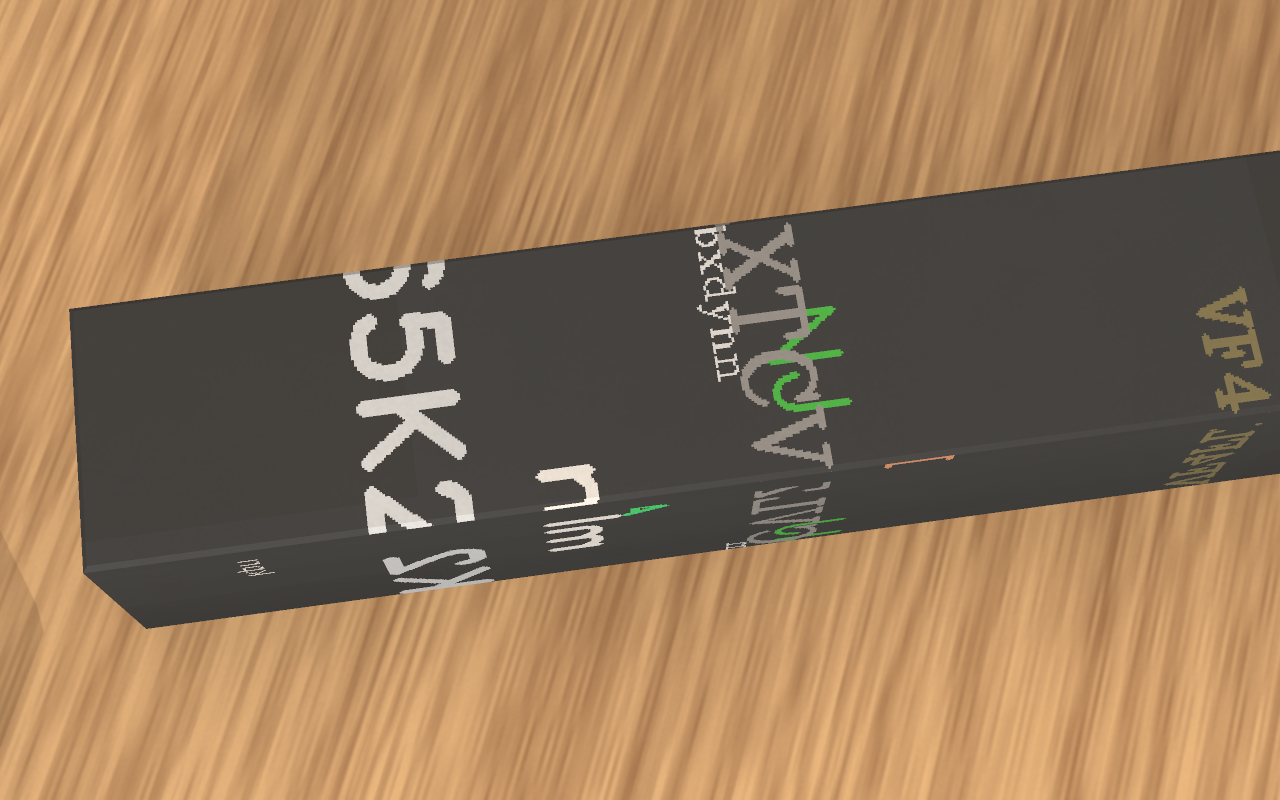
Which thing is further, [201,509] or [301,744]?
[301,744]

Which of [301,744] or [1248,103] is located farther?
[1248,103]

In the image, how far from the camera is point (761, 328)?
309 millimetres

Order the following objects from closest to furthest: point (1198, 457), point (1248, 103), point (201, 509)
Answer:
point (201, 509) < point (1198, 457) < point (1248, 103)

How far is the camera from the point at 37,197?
0.361 metres

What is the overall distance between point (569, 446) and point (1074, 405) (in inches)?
2.99

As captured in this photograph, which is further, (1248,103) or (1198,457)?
(1248,103)

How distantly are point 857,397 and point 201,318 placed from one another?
0.101m

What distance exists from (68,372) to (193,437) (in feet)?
0.188

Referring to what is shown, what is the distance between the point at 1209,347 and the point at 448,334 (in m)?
0.115

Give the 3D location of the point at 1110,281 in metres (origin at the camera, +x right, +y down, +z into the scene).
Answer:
(0.072, -0.018, 0.311)

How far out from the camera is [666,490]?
301 millimetres

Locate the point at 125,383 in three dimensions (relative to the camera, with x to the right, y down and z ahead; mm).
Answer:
(-78, -2, 307)

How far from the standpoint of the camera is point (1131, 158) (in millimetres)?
362

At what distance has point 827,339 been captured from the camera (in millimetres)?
308

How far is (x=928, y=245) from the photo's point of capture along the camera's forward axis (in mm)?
313

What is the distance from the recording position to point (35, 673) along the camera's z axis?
13.15 inches

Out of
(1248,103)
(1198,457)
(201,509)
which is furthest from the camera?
(1248,103)

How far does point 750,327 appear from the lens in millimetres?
309

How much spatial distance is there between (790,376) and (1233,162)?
78mm

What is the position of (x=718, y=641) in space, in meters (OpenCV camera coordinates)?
(0.013, 0.040, 0.335)

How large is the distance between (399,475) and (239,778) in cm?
6.4

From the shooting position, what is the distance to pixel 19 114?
36.6cm
